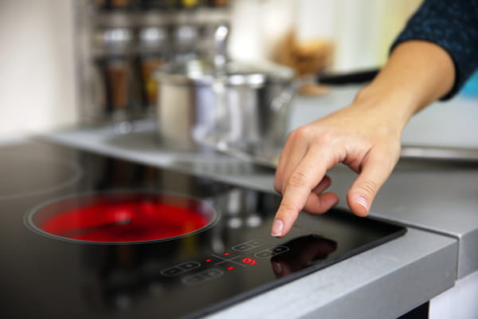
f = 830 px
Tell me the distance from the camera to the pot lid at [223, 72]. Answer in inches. Estimated at 40.3 inches.
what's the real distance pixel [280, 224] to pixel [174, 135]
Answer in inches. Roughly 14.6 inches in a straight line.
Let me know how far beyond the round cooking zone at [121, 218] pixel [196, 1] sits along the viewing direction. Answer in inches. 20.3 inches.
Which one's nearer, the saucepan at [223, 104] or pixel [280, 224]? Pixel [280, 224] is closest.
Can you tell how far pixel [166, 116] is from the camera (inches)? Somewhere near 41.1 inches.
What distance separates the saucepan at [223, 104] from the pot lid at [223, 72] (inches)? About 1.6 inches.
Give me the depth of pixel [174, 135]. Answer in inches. Estimated at 41.2 inches.
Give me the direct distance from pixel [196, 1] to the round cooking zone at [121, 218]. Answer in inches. 23.6 inches
